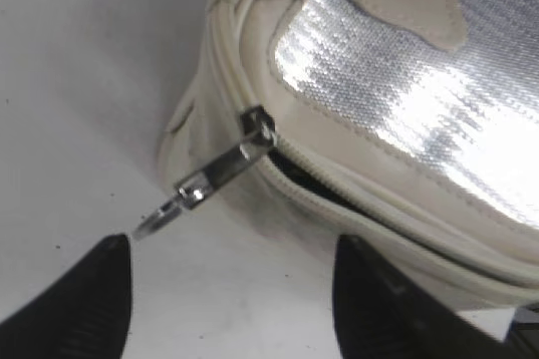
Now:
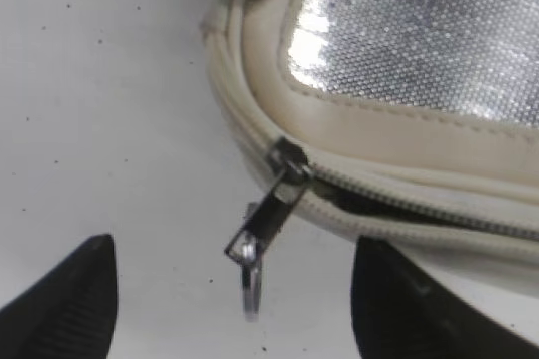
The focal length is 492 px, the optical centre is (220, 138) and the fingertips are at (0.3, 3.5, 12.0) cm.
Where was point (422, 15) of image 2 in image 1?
[372, 60]
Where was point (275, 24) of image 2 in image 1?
[273, 18]
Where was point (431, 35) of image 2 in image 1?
[374, 76]
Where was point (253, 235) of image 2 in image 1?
[206, 179]
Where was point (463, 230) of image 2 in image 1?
[364, 220]
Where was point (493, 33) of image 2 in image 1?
[413, 91]
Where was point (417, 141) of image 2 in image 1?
[348, 146]
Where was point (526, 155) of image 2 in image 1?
[415, 181]
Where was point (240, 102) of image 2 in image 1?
[234, 64]
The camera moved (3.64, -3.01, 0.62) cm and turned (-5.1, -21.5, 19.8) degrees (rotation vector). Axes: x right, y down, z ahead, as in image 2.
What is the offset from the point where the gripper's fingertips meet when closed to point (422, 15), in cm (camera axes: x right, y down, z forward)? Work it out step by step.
In image 1: (372, 60)
Lens distortion: small
Without the rotation = (372, 60) rotated by (5.1, 21.5, -19.8) degrees = (560, -102)
Disparity in x = 560 - 422 = 138 px
Pixels from centre = 560 - 220 = 340 px
Depth = (focal length * move right - pixels from centre * move ahead) / disparity = (492 * 3.64 - 340 * 0.62) / 138 = (1790.88 - 210.8) / 138 = 1580.08 / 138 = 11.4 cm
Right of the camera = (x - centre x) * depth / focal length = (422 - 220) * 11.4 / 492 = 4.7 cm
Down from the camera = (y - centre y) * depth / focal length = (15 - 138) * 11.4 / 492 = -2.9 cm
From the fingertips = (right, down, depth) - fingertips = (4.7, -2.9, 11.4) - (0.3, 3.5, 12.0) = (4.4, -6.4, -0.6) cm
Is that point where the fingertips would close? no
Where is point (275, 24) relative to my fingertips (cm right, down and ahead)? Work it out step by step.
In image 1: (273, 18)
Lens distortion: small
Without the rotation = (273, 18) rotated by (5.1, 21.5, -19.8) degrees = (417, -91)
Disparity in x = 417 - 275 = 142 px
Pixels from centre = 417 - 220 = 197 px
Depth = (focal length * move right - pixels from centre * move ahead) / disparity = (492 * 3.64 - 197 * 0.62) / 142 = (1790.88 - 122.14) / 142 = 1668.74 / 142 = 11.8 cm
Right of the camera = (x - centre x) * depth / focal length = (275 - 220) * 11.8 / 492 = 1.3 cm
Down from the camera = (y - centre y) * depth / focal length = (24 - 138) * 11.8 / 492 = -2.7 cm
From the fingertips = (right, down, depth) - fingertips = (1.3, -2.7, 11.8) - (0.3, 3.5, 12.0) = (1.0, -6.2, -0.2) cm
Is that point where the fingertips would close? no
